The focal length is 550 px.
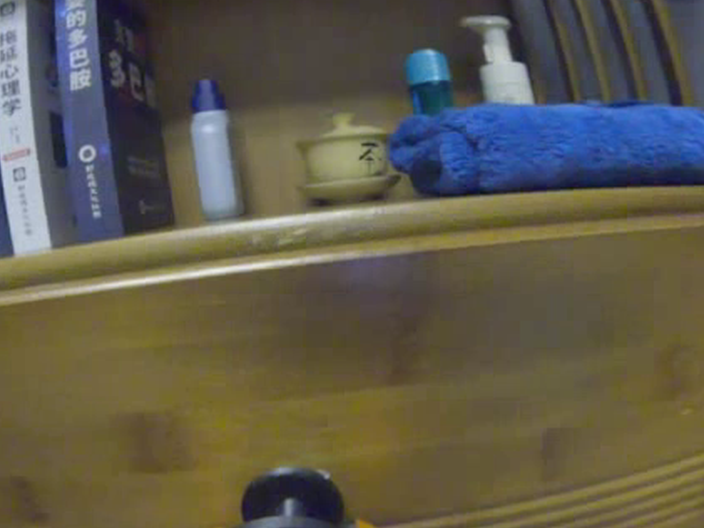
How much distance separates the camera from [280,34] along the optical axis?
53.5 centimetres

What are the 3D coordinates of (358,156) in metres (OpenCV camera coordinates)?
(0.007, -0.101, 0.441)

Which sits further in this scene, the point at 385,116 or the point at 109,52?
the point at 385,116

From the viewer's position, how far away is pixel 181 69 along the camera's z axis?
0.529m

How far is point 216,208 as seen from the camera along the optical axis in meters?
0.448

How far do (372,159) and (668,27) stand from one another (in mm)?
270

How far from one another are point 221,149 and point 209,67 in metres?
0.157

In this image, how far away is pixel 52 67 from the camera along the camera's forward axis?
0.380m

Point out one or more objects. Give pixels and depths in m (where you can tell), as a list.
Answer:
- blue towel (564, 146): 0.250 m
- bench (280, 238)

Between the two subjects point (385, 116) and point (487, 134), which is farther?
point (385, 116)

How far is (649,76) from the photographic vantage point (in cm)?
35.0

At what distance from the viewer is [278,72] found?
0.539 meters

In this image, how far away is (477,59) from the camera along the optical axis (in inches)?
21.79

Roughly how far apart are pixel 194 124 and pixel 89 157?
108mm

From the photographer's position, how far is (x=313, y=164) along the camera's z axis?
0.453 m

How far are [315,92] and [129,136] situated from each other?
207mm

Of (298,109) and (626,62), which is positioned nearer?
(626,62)

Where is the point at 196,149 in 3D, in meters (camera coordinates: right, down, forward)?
(-0.129, -0.115, 0.446)
